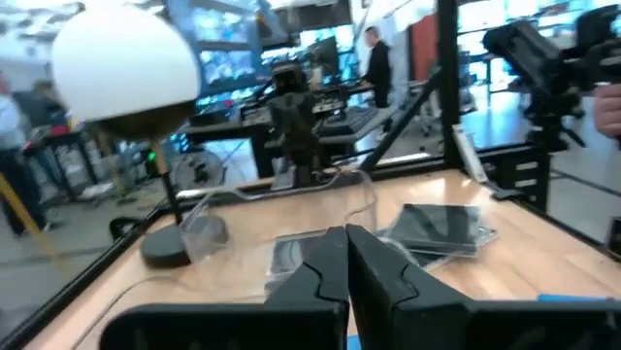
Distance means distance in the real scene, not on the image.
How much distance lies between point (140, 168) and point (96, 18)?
4.029 metres

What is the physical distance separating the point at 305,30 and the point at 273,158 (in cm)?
308.0

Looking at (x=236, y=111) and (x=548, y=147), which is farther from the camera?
(x=236, y=111)

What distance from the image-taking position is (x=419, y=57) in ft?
10.583

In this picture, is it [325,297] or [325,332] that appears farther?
[325,297]

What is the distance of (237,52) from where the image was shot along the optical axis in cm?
141.2

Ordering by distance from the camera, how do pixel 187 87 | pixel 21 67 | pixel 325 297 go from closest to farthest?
pixel 325 297 < pixel 187 87 < pixel 21 67

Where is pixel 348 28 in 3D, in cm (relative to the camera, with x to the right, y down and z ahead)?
(42.6, -178.3, 372.4)

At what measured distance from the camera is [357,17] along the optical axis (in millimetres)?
3682

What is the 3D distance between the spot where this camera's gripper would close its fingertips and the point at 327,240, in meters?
0.019

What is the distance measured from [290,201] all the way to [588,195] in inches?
101.76

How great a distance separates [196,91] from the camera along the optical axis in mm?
511

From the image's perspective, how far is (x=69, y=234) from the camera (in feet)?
9.685

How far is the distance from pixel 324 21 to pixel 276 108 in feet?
11.892

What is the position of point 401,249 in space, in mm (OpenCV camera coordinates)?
(125, 100, 443)

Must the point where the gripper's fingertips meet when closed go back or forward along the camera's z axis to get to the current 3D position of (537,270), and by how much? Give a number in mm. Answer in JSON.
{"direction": "forward", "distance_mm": 263}

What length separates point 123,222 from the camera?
68.5 centimetres

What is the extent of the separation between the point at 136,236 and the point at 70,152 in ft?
12.924

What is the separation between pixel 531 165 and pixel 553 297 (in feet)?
1.807

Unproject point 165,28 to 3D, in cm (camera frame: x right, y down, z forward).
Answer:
(-22.4, -22.7, 47.3)

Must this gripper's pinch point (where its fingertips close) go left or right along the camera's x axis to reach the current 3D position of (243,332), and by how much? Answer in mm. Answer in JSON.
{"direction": "left", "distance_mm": 18}

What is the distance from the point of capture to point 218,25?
128.8cm

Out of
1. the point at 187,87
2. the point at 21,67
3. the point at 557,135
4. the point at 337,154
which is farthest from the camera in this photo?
the point at 21,67

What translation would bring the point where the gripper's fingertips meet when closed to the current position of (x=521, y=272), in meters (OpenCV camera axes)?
(0.240, 0.093, 0.264)

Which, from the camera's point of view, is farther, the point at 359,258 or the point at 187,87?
the point at 187,87

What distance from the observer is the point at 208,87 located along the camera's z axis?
4.065ft

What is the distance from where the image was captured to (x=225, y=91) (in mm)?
1343
